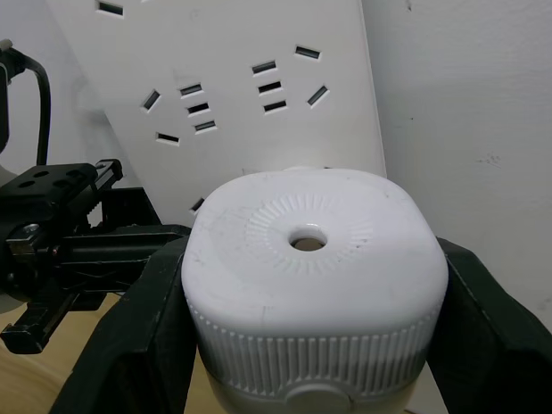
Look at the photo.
The camera sees the point at (239, 202) at a depth of 9 centimetres.
The camera sees the point at (164, 300) at a depth of 7 centimetres.
The camera sees the point at (232, 140) at a depth of 11 centimetres.
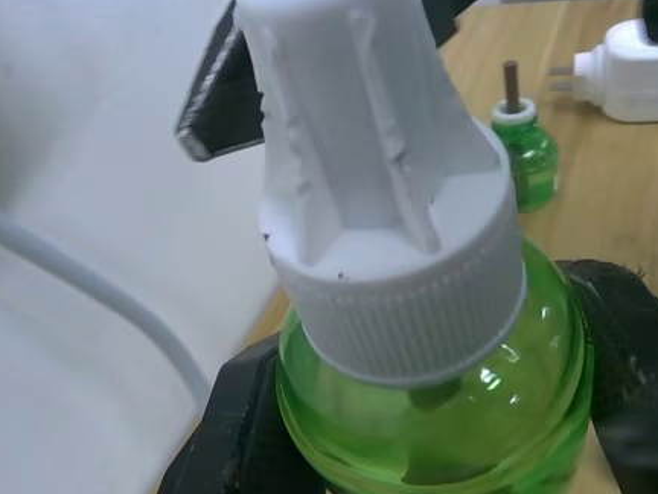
The camera sees the point at (322, 288) at a depth of 6 centimetres.
The camera sees the point at (564, 331) at a depth of 7 centimetres.
The camera sees the point at (334, 424) at a depth of 7 centimetres.
